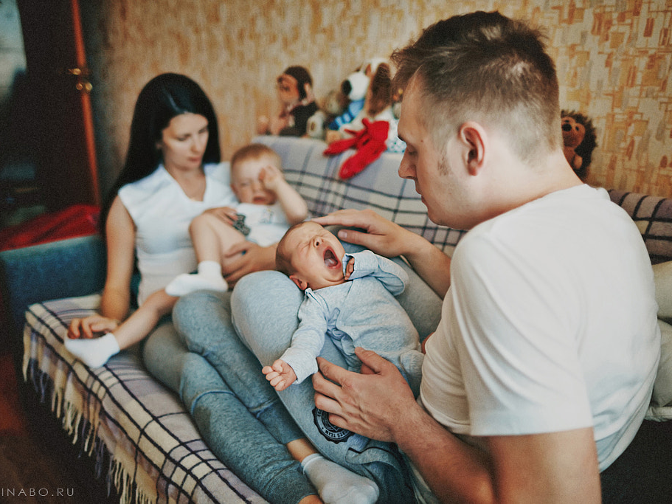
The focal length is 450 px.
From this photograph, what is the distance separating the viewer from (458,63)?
678mm

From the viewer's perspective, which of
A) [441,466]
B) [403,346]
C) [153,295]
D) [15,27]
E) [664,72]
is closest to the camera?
[441,466]

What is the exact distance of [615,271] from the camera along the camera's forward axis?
0.62m

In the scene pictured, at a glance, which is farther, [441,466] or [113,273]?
[113,273]

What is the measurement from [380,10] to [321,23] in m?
0.37

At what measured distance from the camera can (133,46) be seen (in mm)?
3225

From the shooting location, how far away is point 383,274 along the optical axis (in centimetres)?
110

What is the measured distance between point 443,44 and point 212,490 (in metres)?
0.93

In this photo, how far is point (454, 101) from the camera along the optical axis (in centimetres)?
67

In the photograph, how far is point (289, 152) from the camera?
2.00 m

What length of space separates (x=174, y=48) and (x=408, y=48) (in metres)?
2.68

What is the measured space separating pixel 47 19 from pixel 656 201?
372 centimetres

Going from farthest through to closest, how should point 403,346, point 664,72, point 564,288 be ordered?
1. point 664,72
2. point 403,346
3. point 564,288

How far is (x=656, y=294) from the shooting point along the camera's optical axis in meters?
0.90

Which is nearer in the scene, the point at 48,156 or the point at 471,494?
the point at 471,494

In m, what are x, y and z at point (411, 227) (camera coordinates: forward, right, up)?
(1.47, 0.24, 0.08)

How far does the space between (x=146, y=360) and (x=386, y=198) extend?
94 cm

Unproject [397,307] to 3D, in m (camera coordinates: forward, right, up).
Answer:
(1.06, 0.14, -0.13)

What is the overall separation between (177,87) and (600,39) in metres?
1.37

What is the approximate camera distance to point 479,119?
0.66 m

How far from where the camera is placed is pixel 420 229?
1445 millimetres

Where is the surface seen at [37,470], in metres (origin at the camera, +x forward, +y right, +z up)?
(1.52, -1.01, -0.74)
